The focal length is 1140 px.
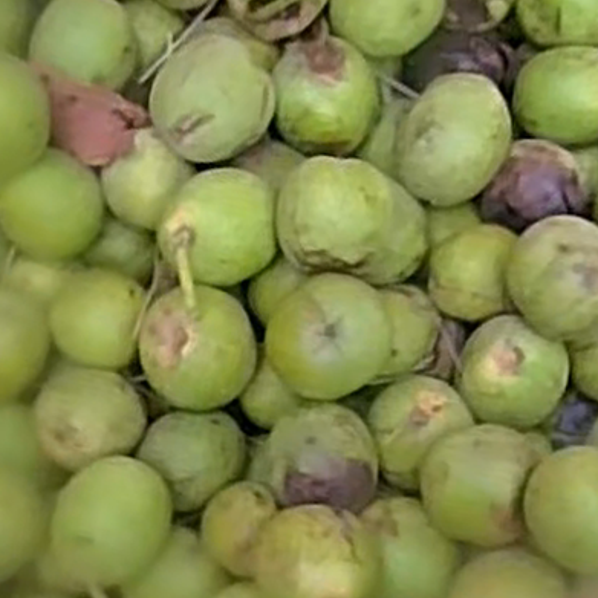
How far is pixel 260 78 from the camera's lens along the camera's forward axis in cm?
45.8

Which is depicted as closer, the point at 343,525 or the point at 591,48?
the point at 343,525

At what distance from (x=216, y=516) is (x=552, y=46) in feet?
0.795

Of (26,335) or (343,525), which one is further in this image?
(26,335)

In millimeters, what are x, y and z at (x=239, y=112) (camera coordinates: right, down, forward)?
(-23, -72, 446)

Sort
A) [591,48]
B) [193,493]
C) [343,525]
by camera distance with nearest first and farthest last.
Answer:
[343,525] < [193,493] < [591,48]

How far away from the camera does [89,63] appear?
1.556ft

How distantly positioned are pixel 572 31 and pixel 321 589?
0.847 ft

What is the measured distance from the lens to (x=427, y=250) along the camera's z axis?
48.0cm

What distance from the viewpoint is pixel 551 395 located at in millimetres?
453

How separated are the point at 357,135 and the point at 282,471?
147 mm

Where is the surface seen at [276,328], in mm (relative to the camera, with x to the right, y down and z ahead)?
(-9, 11, 435)

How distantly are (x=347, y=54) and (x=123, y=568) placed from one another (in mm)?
224

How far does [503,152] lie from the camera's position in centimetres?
46.7

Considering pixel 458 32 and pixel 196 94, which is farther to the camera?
pixel 458 32

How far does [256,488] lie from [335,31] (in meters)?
0.195

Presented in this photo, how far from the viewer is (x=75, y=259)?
0.483m

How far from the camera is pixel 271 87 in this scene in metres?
0.462

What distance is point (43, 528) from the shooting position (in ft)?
1.399

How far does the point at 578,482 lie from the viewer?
0.380 metres

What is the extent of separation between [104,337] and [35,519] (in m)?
0.076

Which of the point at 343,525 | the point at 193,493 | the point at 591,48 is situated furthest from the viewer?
the point at 591,48

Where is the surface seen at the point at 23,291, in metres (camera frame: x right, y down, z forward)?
(-0.111, -0.003, 0.460)
